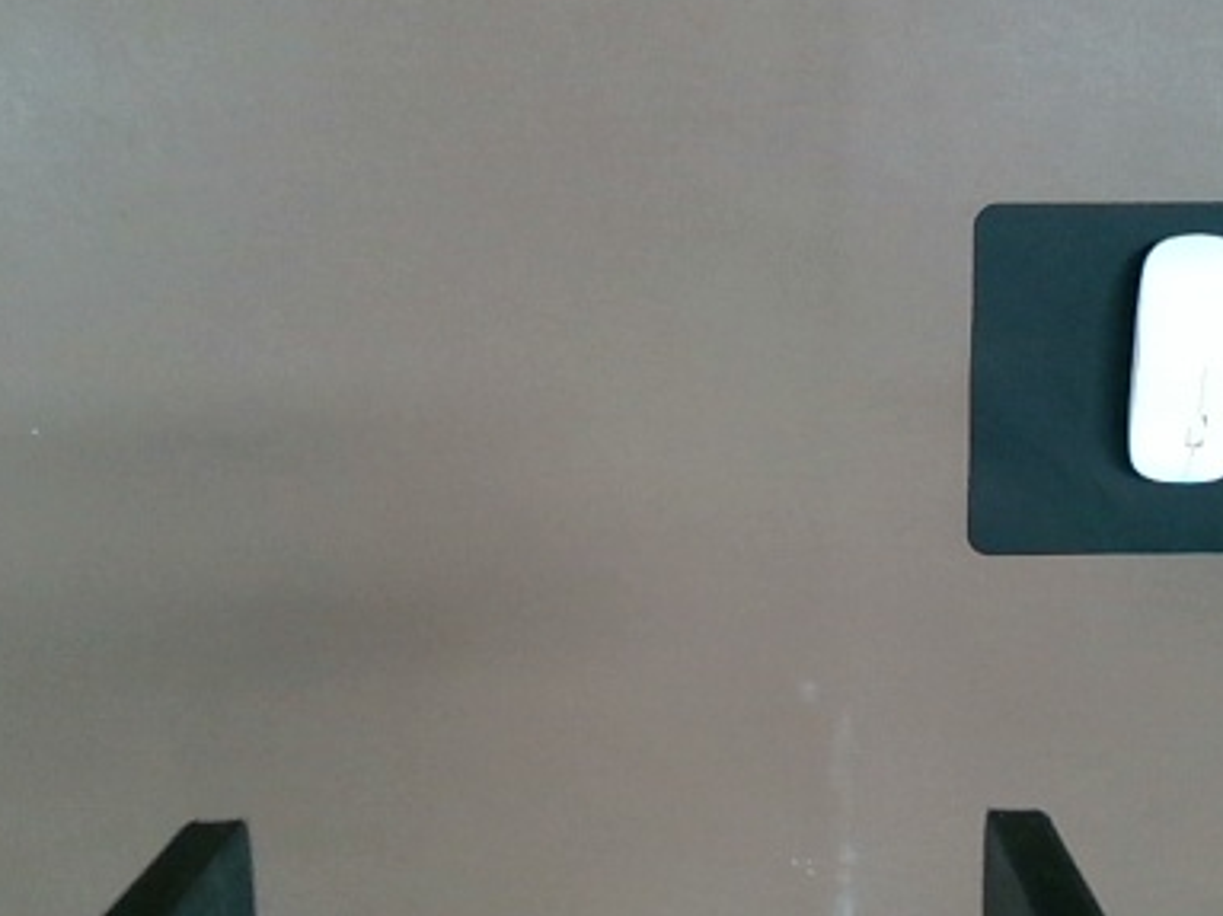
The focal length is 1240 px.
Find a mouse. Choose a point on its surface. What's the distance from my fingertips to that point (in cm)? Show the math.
Where the fingertips would meet: pixel (625, 839), depth ≈ 16.4 cm
Mouse: pixel (1199, 317), depth ≈ 54.8 cm
Forward = object depth - fingertip depth = 54.8 - 16.4 = 38.4 cm
Right of the fingertips ≈ 23.0 cm
Down from the fingertips ≈ -8.6 cm
Distance = sqrt(forward^2 + right^2 + down^2) = sqrt(38.4^2 + 23.0^2 + (-8.6)^2) = 45.6 cm
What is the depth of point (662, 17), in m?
0.54
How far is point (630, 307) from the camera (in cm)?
55.9
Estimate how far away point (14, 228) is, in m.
0.55
